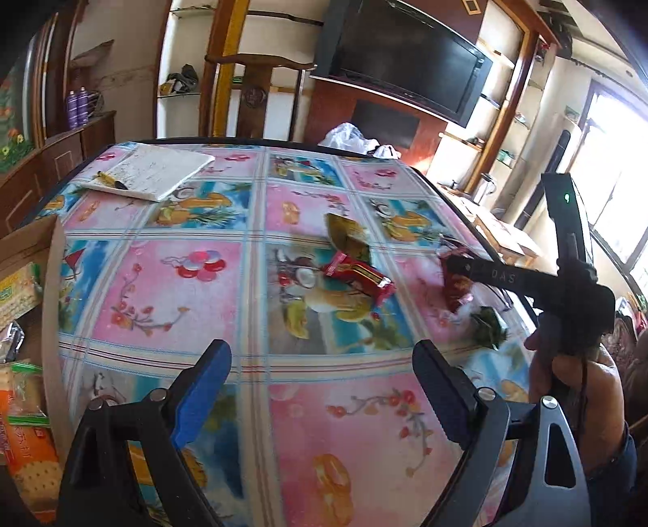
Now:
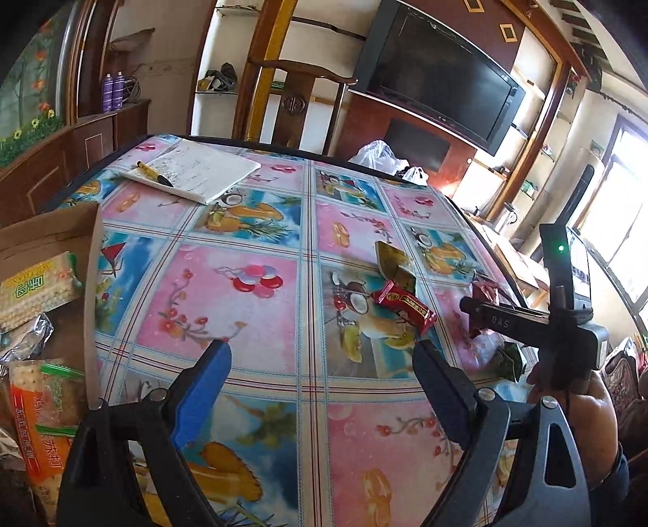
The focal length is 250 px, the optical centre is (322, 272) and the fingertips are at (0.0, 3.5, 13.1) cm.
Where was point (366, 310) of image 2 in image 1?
[314, 283]
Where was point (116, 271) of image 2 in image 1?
[77, 275]
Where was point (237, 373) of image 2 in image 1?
[178, 357]
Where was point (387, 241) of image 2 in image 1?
[342, 213]
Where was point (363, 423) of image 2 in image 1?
[312, 403]
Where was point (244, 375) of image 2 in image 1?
[184, 359]
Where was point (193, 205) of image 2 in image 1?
[146, 204]
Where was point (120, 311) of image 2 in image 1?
[79, 311]
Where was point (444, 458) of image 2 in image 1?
[413, 440]
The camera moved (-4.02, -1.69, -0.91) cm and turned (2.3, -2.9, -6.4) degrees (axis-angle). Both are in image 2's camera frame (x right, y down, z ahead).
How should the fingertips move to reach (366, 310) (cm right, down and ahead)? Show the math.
Same point in image 1: (314, 283)
Lens distortion: small
Without the rotation = (314, 283) rotated by (-2.3, 2.9, 6.4) degrees = (325, 293)
Shift in x = 325 − 366 = -41 px
Pixels from centre = 325 − 322 = 3 px
Depth = (focal length × move right − pixels from centre × move ahead) ÷ shift = (250 × (-4.02) − 3 × (-0.91)) ÷ (-41) = (-1005 − (-2.73)) ÷ (-41) = -1002.27 ÷ (-41) = 24.4 cm
Right of the camera = (x − centre x) × depth ÷ focal length = (366 − 322) × 24.4 ÷ 250 = 4.3 cm
Down from the camera = (y − centre y) × depth ÷ focal length = (310 − 272) × 24.4 ÷ 250 = 3.7 cm
Offset = (right, down, depth) − fingertips = (4.3, 3.7, 24.4) − (0.0, 3.5, 13.1) = (4.3, 0.2, 11.3) cm
Between the fingers? no
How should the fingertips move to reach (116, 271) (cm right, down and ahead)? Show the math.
Same point in image 1: (77, 275)
Lens distortion: too large to triangulate
Estimated depth ≈ 18.2 cm
Right of the camera ≈ -20.1 cm
Down from the camera ≈ -0.2 cm
Offset = (right, down, depth) − fingertips = (-20.1, -0.2, 18.2) − (0.0, 3.5, 13.1) = (-20.1, -3.7, 5.1) cm
Between the fingers? no
